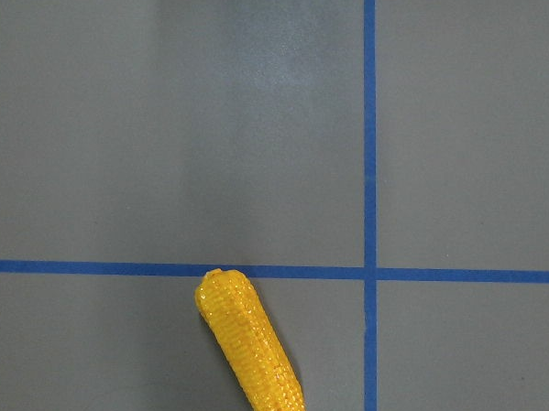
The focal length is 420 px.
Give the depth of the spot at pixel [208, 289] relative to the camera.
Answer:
Approximately 30.4 centimetres
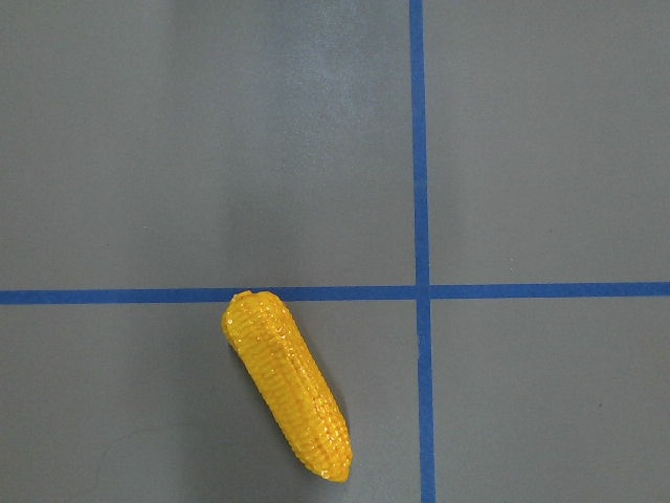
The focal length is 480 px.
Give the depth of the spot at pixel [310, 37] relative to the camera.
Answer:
Approximately 36.0 centimetres
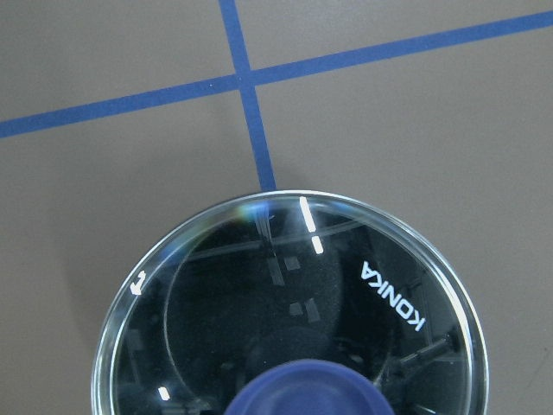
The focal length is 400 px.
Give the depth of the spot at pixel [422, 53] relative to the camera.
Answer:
Approximately 26.5 centimetres
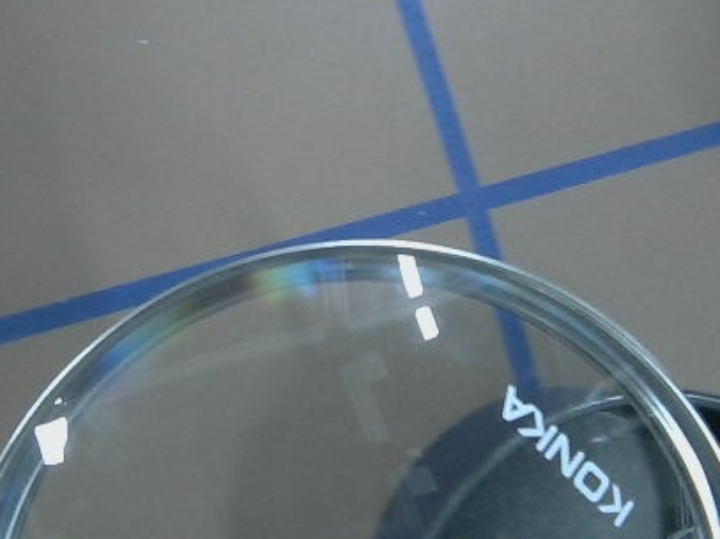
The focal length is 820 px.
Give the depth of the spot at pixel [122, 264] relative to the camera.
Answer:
Approximately 32.6 centimetres
